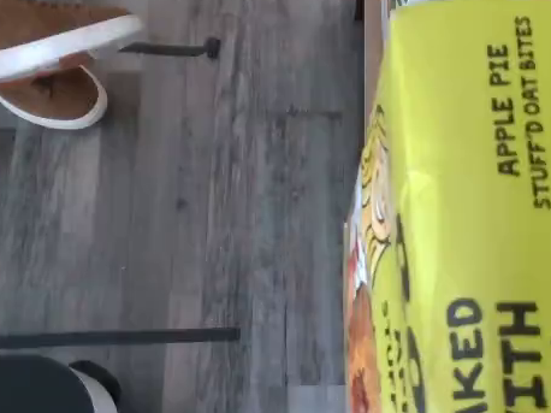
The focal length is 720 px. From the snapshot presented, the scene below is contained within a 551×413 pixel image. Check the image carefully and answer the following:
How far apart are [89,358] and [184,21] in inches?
22.00

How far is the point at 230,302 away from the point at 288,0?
20.55 inches

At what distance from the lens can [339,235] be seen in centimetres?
107.8

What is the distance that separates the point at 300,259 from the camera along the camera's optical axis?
1067 millimetres

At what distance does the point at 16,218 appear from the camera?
1102 mm

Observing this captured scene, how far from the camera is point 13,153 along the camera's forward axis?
114.0 centimetres

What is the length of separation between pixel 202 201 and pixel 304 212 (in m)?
0.155

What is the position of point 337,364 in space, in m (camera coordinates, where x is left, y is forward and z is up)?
(-0.087, 1.011, -0.222)

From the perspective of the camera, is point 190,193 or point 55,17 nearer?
point 55,17

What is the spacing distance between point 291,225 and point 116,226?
25.9 centimetres

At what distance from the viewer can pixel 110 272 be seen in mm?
1068

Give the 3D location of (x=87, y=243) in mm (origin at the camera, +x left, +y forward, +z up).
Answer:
(274, 1084, -55)

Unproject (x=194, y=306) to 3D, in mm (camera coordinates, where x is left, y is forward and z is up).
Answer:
(116, 1046, -143)

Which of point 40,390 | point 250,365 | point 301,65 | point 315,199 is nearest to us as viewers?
point 40,390

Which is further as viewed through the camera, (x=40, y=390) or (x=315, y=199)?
(x=315, y=199)

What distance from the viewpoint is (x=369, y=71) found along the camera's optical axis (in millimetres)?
1090

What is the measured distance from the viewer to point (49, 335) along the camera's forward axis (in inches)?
40.86

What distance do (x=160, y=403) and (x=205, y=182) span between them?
0.330 meters

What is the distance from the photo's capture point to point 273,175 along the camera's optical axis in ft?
3.661

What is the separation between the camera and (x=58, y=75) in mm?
1123

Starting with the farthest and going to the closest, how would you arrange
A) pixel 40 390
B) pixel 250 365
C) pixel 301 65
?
pixel 301 65, pixel 250 365, pixel 40 390

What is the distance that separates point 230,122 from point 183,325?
12.86 inches

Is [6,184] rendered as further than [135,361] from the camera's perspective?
Yes
